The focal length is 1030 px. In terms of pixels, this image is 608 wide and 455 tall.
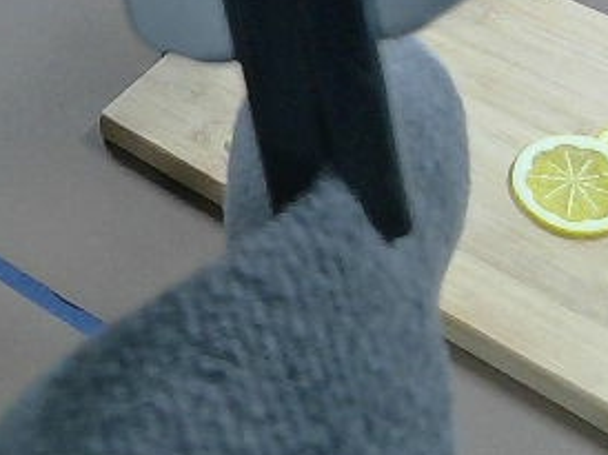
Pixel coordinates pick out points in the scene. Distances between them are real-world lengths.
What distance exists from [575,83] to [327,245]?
441mm

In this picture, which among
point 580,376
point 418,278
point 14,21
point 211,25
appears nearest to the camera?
point 211,25

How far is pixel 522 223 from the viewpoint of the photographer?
49.1 centimetres

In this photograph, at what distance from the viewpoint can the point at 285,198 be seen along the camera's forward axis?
5.82 inches

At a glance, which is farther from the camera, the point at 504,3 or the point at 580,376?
the point at 504,3

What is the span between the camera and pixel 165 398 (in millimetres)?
138

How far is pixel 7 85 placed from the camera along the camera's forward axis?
53.1 cm

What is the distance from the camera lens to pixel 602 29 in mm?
586

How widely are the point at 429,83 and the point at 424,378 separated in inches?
2.11

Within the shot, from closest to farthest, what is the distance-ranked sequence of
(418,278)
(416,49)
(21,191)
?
1. (418,278)
2. (416,49)
3. (21,191)

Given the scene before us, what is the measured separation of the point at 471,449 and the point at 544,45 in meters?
0.24

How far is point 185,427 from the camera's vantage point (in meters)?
0.14

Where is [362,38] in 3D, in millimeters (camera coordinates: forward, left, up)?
(128, -7, 24)

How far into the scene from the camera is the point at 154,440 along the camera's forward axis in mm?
136

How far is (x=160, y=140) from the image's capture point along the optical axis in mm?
498

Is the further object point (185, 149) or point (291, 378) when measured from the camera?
point (185, 149)

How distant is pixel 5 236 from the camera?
0.47 metres

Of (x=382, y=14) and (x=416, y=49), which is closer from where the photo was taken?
(x=382, y=14)

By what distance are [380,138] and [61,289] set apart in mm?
341

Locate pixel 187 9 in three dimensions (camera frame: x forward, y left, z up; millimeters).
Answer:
(128, 15, 28)

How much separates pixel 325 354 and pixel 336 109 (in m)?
0.03

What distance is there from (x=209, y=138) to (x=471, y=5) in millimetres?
184

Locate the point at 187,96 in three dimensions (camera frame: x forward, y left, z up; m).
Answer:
(0.519, 0.059, 0.067)
